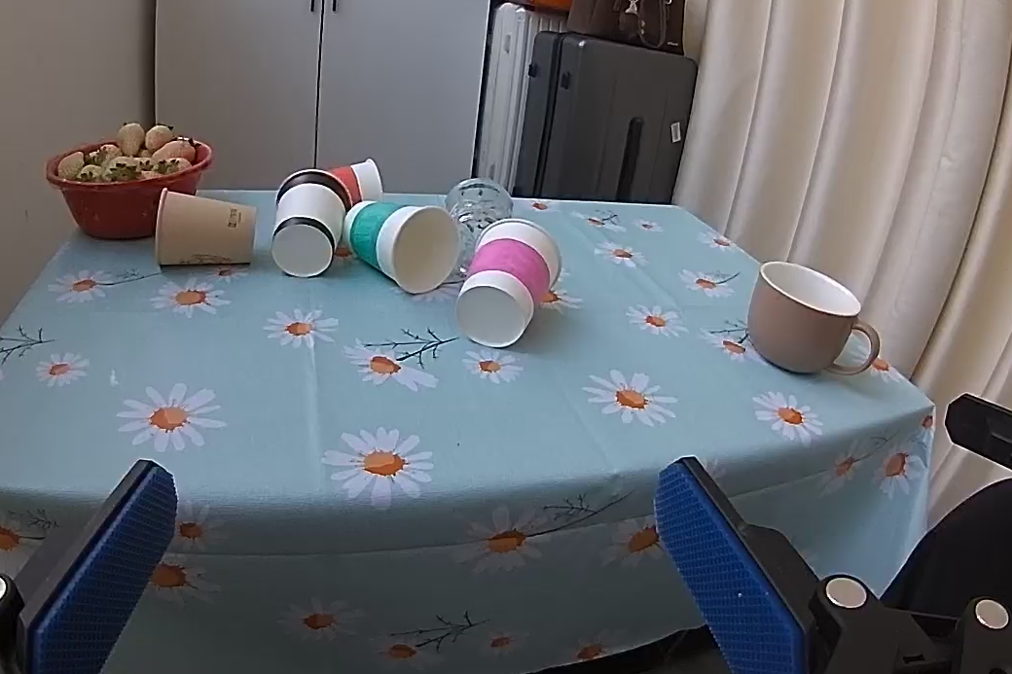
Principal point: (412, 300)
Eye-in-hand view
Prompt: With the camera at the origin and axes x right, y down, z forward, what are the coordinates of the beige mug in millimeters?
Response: (302, 13, 409)

